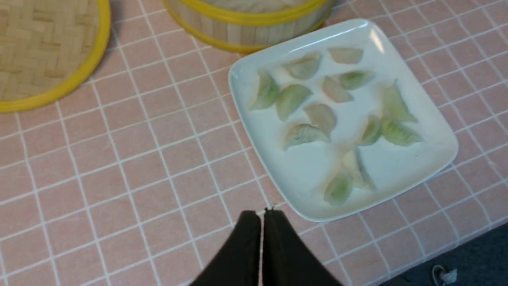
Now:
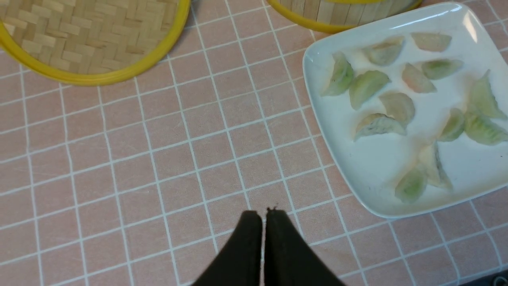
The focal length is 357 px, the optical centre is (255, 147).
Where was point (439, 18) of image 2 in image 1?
[351, 33]
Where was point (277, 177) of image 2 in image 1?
[213, 191]
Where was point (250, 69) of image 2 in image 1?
[178, 87]
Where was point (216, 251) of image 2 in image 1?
[154, 271]
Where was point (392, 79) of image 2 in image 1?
[313, 91]
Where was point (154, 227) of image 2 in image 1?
[87, 254]
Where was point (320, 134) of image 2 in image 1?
[251, 146]
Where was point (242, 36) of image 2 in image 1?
[167, 55]
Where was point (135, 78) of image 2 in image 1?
[57, 102]
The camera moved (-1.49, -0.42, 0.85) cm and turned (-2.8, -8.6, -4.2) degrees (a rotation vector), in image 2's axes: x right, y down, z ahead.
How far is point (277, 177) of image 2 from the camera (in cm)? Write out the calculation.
In image 1: (213, 191)
Lens distortion: small
Corrected for the turn = (213, 191) rotated by (2.8, 8.6, 4.2) degrees = (264, 172)
Parallax in x = 264 - 277 = -13 px
Pixels from centre = 264 - 255 = 9 px
Depth = (focal length · move right - pixels from centre · move ahead) / parallax = (357 · (-1.49) - 9 · 0.85) / (-13) = (-531.93 - 7.65) / (-13) = -539.58 / (-13) = 41.5 cm
